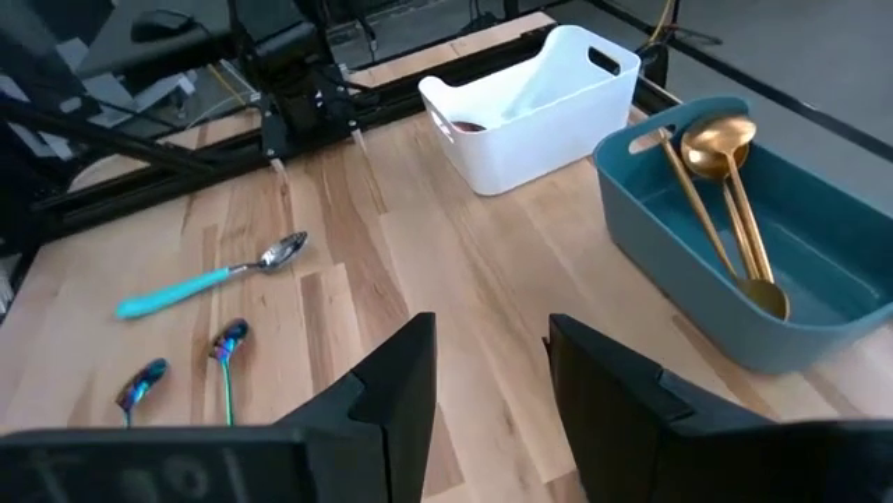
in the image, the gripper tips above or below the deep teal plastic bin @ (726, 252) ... Below.
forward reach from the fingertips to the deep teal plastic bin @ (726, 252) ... 9 in.
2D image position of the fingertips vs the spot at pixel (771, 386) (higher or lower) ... Higher.
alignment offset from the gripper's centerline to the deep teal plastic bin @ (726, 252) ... Right: 8 in and down: 3 in.
